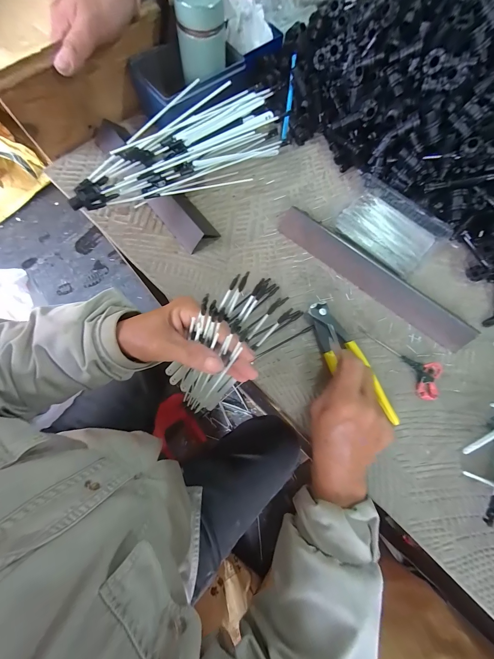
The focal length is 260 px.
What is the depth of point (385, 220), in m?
0.357
